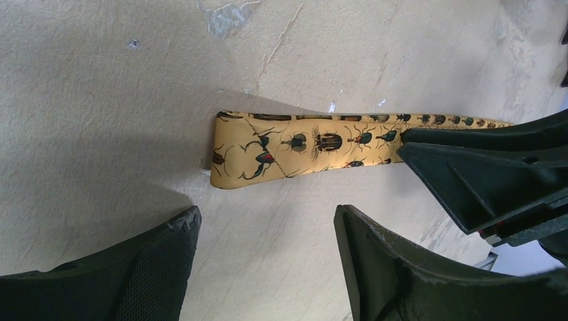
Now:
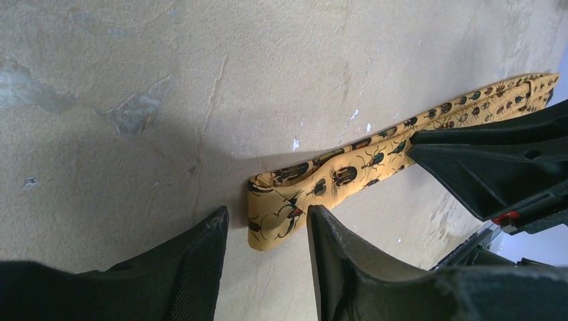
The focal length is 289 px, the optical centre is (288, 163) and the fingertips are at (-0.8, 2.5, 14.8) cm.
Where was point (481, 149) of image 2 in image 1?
[476, 151]
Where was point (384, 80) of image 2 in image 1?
[410, 82]
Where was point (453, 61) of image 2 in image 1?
[466, 90]
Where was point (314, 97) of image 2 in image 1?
[355, 72]
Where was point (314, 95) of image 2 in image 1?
[356, 70]
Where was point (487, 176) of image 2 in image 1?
[478, 185]
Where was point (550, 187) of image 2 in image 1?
[545, 196]
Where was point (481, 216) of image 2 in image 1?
[467, 228]
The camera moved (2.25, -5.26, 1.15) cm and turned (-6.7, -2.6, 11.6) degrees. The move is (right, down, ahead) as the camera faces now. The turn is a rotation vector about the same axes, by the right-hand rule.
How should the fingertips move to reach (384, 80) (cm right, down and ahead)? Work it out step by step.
Same point in image 1: (410, 82)
Lens distortion: small
Corrected for the turn = (410, 82) rotated by (6.7, 2.6, -11.6) degrees = (408, 16)
Disparity in y = 16 - 80 = -64 px
Pixels from centre = 16 - 163 = -147 px
Depth = (focal length * move down - pixels from centre * move ahead) / disparity = (289 * (-5.26) - (-147) * 1.15) / (-64) = (-1520.14 - (-169.05)) / (-64) = -1351.09 / (-64) = 21.1 cm
Right of the camera = (x - centre x) * depth / focal length = (384 - 288) * 21.1 / 289 = 7.0 cm
Down from the camera = (y - centre y) * depth / focal length = (80 - 163) * 21.1 / 289 = -6.1 cm
From the fingertips = (right, down, depth) - fingertips = (7.0, -6.1, 21.1) - (-0.8, 2.5, 14.8) = (7.8, -8.6, 6.3) cm
Between the fingers? no
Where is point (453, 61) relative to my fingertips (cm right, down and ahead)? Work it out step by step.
Same point in image 1: (466, 90)
Lens distortion: small
Corrected for the turn = (466, 90) rotated by (6.7, 2.6, -11.6) degrees = (470, 11)
Disparity in y = 11 - 61 = -50 px
Pixels from centre = 11 - 163 = -152 px
Depth = (focal length * move down - pixels from centre * move ahead) / disparity = (289 * (-5.26) - (-152) * 1.15) / (-50) = (-1520.14 - (-174.8)) / (-50) = -1345.34 / (-50) = 26.9 cm
Right of the camera ~ 15.7 cm
Down from the camera ~ -9.6 cm
From the fingertips = (right, down, depth) - fingertips = (15.7, -9.6, 26.9) - (-0.8, 2.5, 14.8) = (16.5, -12.1, 12.1) cm
Between the fingers? no
